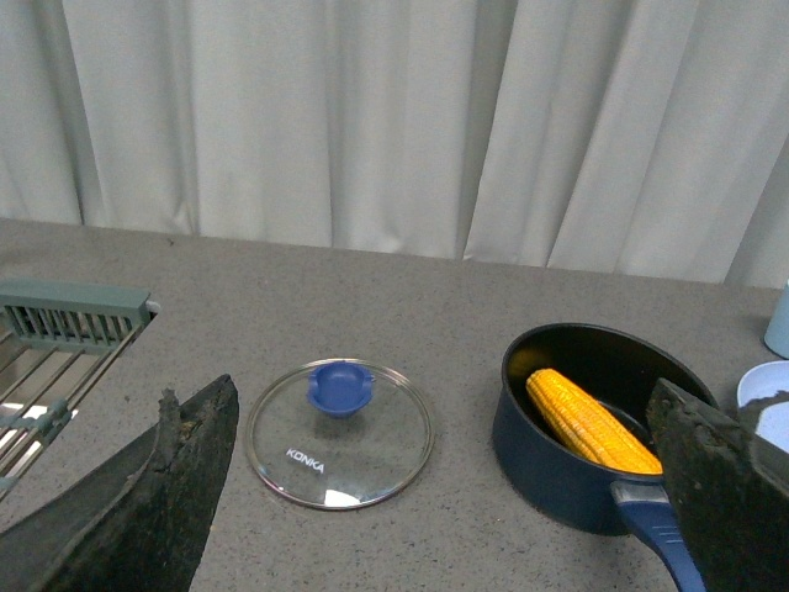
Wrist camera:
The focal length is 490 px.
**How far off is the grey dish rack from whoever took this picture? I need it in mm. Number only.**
632

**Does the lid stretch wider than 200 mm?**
no

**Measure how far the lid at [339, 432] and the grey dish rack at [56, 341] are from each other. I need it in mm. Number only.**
436

